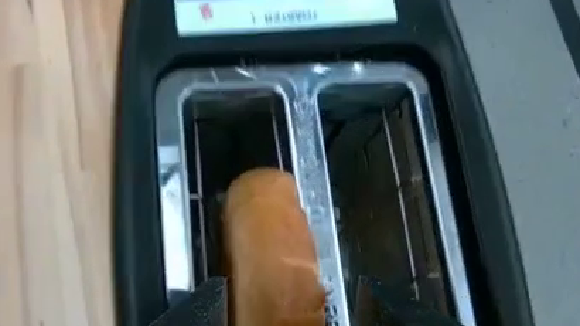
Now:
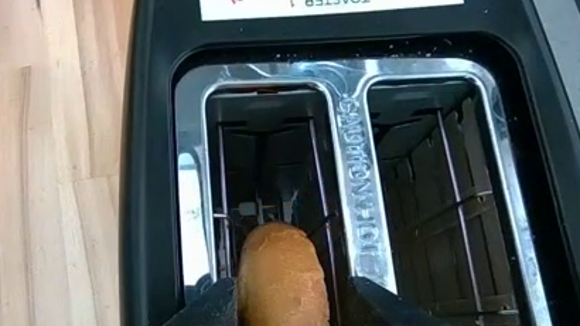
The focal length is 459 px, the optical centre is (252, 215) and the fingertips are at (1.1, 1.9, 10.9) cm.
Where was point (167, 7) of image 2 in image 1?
[149, 23]
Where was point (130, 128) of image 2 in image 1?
[119, 128]
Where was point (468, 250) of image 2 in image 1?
[406, 226]
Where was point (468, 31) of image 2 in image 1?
[402, 44]
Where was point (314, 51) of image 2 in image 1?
[273, 60]
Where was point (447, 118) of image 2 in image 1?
[391, 114]
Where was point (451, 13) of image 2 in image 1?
[386, 29]
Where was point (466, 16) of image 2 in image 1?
[398, 31]
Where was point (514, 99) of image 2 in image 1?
[440, 100]
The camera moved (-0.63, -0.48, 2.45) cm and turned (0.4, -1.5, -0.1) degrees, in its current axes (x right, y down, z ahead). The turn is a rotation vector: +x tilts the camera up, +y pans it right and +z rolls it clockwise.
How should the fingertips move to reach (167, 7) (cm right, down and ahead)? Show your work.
Same point in image 1: (149, 23)
Lens distortion: small
Corrected for the turn = (149, 23) rotated by (-0.4, 1.5, 0.1) degrees = (162, 28)
Disparity in y = 28 - 7 = 21 px
Pixels from centre = 28 - 215 = -187 px
Depth = (focal length × move down - pixels from centre × move ahead) / disparity = (459 × (-0.48) - (-187) × 2.45) / 21 = (-220.32 - (-458.15)) / 21 = 237.83 / 21 = 11.3 cm
Right of the camera = (x - centre x) × depth / focal length = (167 - 252) × 11.3 / 459 = -2.1 cm
Down from the camera = (y - centre y) × depth / focal length = (7 - 215) × 11.3 / 459 = -5.1 cm
Offset = (right, down, depth) - fingertips = (-2.1, -5.1, 11.3) - (1.1, 1.9, 10.9) = (-3.2, -7.0, 0.4) cm
If I closed now, would that point be between the fingertips? no
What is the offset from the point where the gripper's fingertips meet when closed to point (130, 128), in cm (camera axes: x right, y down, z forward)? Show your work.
Same point in image 1: (119, 128)
Lens distortion: small
Corrected for the turn = (119, 128) rotated by (-0.4, 1.5, 0.1) degrees = (132, 132)
Disparity in y = 132 - 128 = 4 px, too small to triangulate
Depth by eye ≈ 11.5 cm
Right of the camera = (x - centre x) × depth / focal length = (130 - 252) × 11.5 / 459 = -3.1 cm
Down from the camera = (y - centre y) × depth / focal length = (128 - 215) × 11.5 / 459 = -2.2 cm
Offset = (right, down, depth) - fingertips = (-3.1, -2.2, 11.5) - (1.1, 1.9, 10.9) = (-4.2, -4.1, 0.6) cm
If I closed now, would that point be between the fingertips? no
